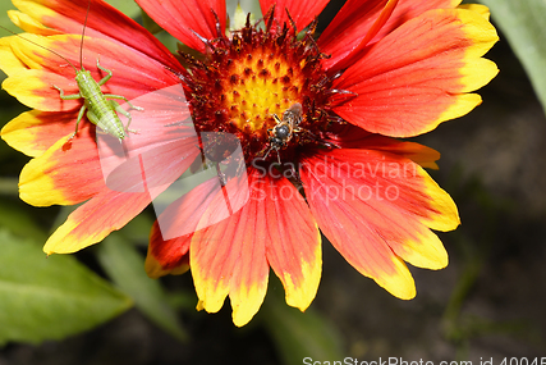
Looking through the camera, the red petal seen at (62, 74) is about 9.6 centimetres away.
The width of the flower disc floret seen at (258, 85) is 2.3 centimetres.
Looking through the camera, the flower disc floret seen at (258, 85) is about 10.6 centimetres away.
